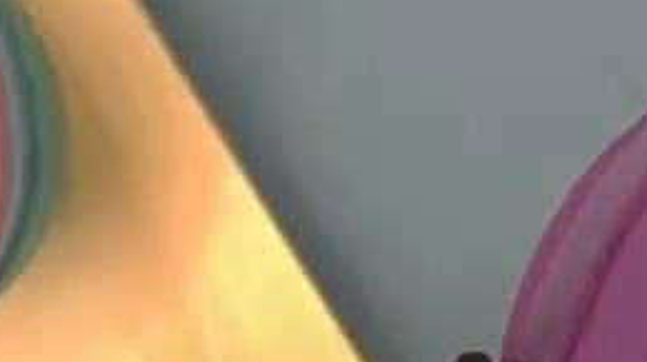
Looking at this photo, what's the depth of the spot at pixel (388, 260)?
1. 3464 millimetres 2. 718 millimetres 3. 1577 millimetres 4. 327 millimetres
4. 327 millimetres
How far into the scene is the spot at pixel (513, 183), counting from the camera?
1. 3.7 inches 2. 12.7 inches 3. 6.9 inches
2. 12.7 inches
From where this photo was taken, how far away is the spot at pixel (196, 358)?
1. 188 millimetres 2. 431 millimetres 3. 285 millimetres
3. 285 millimetres
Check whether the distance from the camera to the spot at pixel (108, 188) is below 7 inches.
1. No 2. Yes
1. No
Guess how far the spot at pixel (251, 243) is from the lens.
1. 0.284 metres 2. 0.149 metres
1. 0.284 metres
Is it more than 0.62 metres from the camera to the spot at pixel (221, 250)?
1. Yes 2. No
2. No
